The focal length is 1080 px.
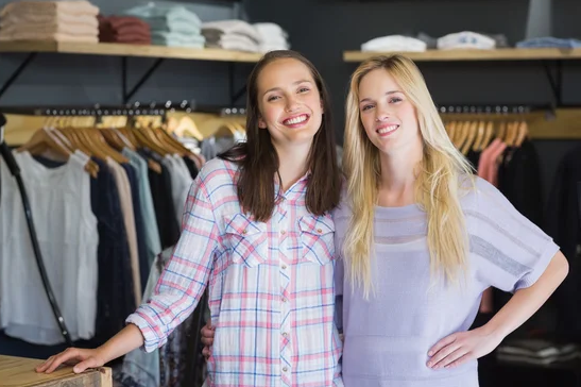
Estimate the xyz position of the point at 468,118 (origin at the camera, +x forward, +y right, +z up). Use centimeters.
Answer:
(578, 95, 40)

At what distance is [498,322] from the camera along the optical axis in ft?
8.31

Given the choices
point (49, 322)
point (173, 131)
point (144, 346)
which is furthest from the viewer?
point (173, 131)

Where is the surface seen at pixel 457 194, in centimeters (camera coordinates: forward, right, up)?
(249, 38, 0)

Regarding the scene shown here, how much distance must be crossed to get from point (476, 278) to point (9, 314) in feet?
9.19

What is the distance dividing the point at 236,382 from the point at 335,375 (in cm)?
23

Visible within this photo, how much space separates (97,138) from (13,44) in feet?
1.96

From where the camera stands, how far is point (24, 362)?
2.19 metres

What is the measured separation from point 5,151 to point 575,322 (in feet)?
8.62

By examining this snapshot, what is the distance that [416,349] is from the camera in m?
2.41

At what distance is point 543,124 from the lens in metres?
5.74

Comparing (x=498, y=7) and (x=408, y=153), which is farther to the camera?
(x=498, y=7)

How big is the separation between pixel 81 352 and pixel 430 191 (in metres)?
0.86

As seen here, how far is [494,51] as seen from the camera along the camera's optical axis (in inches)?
220

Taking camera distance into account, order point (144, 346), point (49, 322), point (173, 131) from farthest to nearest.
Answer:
point (173, 131)
point (49, 322)
point (144, 346)

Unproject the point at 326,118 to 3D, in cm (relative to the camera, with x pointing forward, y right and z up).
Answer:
(261, 9, 18)

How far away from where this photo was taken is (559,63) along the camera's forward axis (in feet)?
19.3

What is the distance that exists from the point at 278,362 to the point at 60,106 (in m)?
2.93

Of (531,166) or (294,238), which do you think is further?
(531,166)

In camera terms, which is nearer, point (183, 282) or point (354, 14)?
point (183, 282)

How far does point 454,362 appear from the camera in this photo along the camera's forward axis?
2436mm

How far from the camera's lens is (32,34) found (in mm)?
4919

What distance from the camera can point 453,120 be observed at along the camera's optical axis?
578cm
